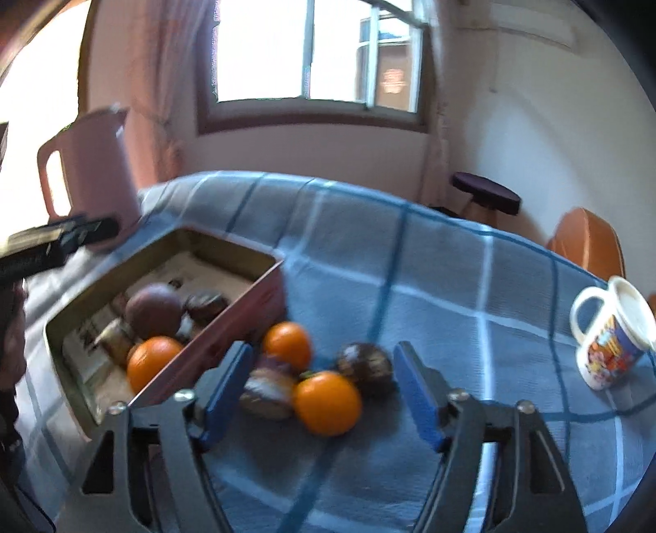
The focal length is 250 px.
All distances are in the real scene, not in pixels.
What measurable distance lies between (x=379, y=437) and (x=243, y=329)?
0.12m

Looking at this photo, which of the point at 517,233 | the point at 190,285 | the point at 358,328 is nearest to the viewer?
the point at 358,328

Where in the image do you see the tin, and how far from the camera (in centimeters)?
[230, 315], 15.4 centimeters

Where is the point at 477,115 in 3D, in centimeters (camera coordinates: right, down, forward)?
(143.0, -150.4, 157.2)

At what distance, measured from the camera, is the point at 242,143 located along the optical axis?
102.7 cm

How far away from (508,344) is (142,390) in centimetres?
29.3

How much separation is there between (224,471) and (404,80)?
7.843ft

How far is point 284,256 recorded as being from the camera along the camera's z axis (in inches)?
10.61

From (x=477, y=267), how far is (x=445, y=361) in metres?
0.12

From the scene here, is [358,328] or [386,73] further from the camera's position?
[386,73]

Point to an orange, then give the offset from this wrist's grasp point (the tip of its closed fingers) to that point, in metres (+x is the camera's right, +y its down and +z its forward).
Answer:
(328, 402), offset (0.003, 0.030, -0.004)

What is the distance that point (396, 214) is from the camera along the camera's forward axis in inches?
10.71

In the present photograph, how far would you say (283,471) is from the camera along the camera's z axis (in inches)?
4.45

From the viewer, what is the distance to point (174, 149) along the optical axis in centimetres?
75.8

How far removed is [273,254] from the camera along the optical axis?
203 millimetres

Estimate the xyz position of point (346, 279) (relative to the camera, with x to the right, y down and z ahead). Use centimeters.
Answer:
(2.5, -0.1, 24.7)

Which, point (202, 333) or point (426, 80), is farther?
point (426, 80)

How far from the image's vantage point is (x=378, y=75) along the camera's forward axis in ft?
4.20

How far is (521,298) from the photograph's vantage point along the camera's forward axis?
210 millimetres
